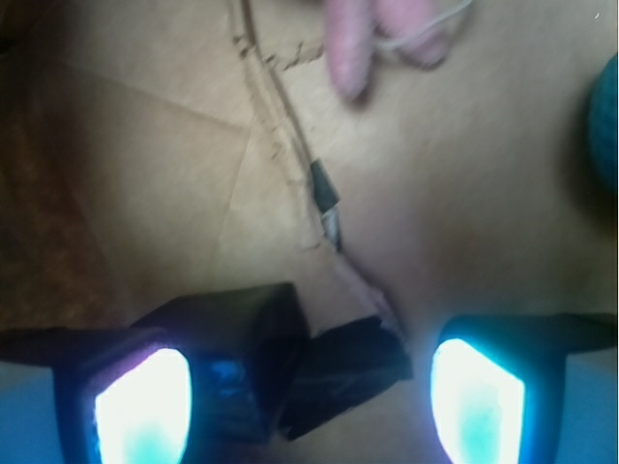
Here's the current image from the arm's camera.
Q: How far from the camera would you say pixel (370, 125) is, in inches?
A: approx. 3.5 inches
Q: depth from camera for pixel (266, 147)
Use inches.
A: approx. 3.7 inches
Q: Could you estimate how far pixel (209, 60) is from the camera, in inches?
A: approx. 3.7 inches
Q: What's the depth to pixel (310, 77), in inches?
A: approx. 3.5 inches
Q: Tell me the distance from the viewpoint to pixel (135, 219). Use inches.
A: approx. 4.6 inches
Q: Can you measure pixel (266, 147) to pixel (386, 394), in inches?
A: approx. 3.5 inches
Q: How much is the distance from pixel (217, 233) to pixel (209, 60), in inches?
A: approx. 2.1 inches
